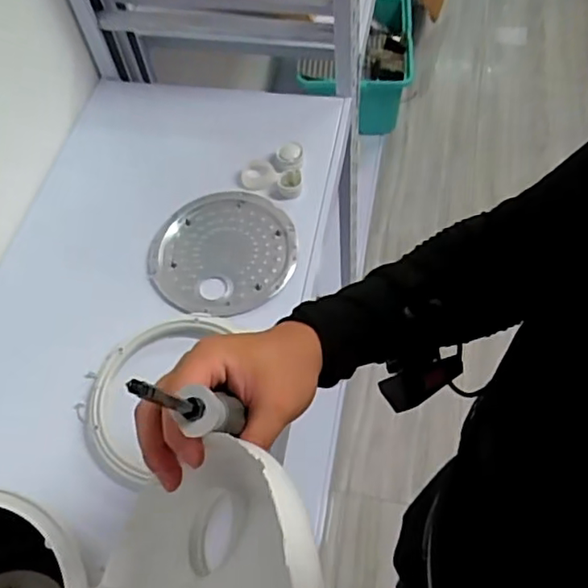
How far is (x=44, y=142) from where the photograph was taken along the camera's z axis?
3.340 feet

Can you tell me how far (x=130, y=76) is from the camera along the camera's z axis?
1.042 meters

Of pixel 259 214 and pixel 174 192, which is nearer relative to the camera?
pixel 259 214

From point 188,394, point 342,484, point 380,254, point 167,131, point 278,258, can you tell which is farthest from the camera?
point 380,254

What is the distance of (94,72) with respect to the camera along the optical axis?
101.5cm

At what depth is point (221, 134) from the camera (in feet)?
3.062

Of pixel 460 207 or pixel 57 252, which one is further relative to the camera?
pixel 460 207

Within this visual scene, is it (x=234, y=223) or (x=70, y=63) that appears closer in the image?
(x=234, y=223)

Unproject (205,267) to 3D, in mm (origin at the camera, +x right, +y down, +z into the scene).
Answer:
(-112, -34, 770)

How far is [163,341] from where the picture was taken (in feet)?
2.350

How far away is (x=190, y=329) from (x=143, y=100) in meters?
0.428

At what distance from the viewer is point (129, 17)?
0.952 meters

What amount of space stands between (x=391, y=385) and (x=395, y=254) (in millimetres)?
1717

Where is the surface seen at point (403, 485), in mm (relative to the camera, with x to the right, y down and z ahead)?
(281, 489, 1555)

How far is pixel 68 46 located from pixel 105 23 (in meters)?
0.070

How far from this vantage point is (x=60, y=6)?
2.963 feet

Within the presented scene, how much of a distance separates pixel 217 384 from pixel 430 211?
6.466 feet

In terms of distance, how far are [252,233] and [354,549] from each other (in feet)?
3.386

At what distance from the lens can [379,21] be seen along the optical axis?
1.837 m

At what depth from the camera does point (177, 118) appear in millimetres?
928

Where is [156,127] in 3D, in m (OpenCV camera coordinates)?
(-0.210, -0.254, 0.923)

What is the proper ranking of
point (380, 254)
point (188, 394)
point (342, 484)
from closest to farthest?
point (188, 394), point (342, 484), point (380, 254)

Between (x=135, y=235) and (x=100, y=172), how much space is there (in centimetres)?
11.5
